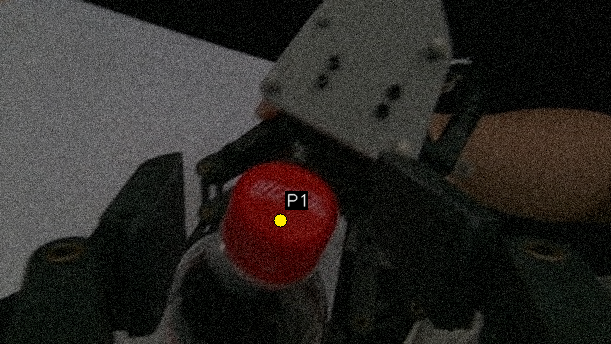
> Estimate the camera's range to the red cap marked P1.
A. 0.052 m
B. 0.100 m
B.
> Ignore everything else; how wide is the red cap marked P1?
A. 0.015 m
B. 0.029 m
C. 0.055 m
B.
